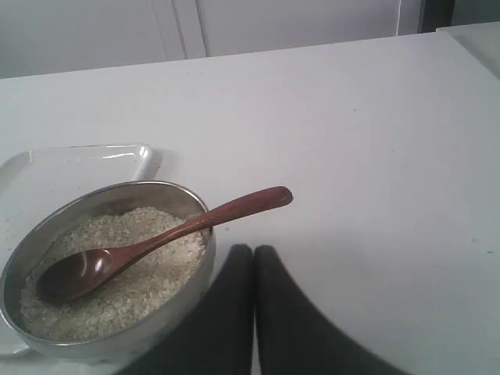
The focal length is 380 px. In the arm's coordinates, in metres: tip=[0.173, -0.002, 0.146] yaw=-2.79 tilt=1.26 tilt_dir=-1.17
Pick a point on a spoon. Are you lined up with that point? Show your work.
Spoon: at (180, 231)
Where the gripper would land, going straight down: below the picture
Gap right in the picture: about -0.056 m
Gap up in the picture: about 0.105 m
Picture right, in the arm's axes = (cos(yaw), sin(yaw)) = (cos(-2.79), sin(-2.79)) = (-0.939, -0.344)
Picture up, in the arm's axes = (-sin(yaw), cos(yaw)) = (0.344, -0.939)
Move = gap right * picture right + gap up * picture up = -0.056 * (-0.939, -0.344) + 0.105 * (0.344, -0.939) = (0.089, -0.079) m
Target = tip + move = (0.173, -0.002) + (0.089, -0.079) = (0.262, -0.081) m
Length of the move = sqrt(0.089^2 + (-0.079)^2) = 0.119 m
Lined up (within 0.02 m)? 0.119 >= 0.02, so no
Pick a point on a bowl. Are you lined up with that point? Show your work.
Bowl: at (116, 188)
Where the gripper would land, going straight down: below the picture
Gap right in the picture: about -0.121 m
Gap up in the picture: about 0.168 m
Picture right, in the arm's axes = (cos(yaw), sin(yaw)) = (cos(-2.79), sin(-2.79)) = (-0.939, -0.344)
Picture up, in the arm's axes = (-sin(yaw), cos(yaw)) = (0.344, -0.939)
Move = gap right * picture right + gap up * picture up = -0.121 * (-0.939, -0.344) + 0.168 * (0.344, -0.939) = (0.171, -0.116) m
Target = tip + move = (0.173, -0.002) + (0.171, -0.116) = (0.344, -0.118) m
Length of the move = sqrt(0.171^2 + (-0.116)^2) = 0.207 m
Lined up (within 0.02 m)? 0.207 >= 0.02, so no
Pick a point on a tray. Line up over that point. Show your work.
Tray: at (70, 165)
Where the gripper would land, going straight down: below the picture
Gap right in the picture: about -0.243 m
Gap up in the picture: about 0.311 m
Picture right, in the arm's axes = (cos(yaw), sin(yaw)) = (cos(-2.79), sin(-2.79)) = (-0.939, -0.344)
Picture up, in the arm's axes = (-sin(yaw), cos(yaw)) = (0.344, -0.939)
Move = gap right * picture right + gap up * picture up = -0.243 * (-0.939, -0.344) + 0.311 * (0.344, -0.939) = (0.335, -0.208) m
Target = tip + move = (0.173, -0.002) + (0.335, -0.208) = (0.508, -0.210) m
Length of the move = sqrt(0.335^2 + (-0.208)^2) = 0.394 m
Lined up to begin with (within 0.02 m)? 0.394 >= 0.02, so no
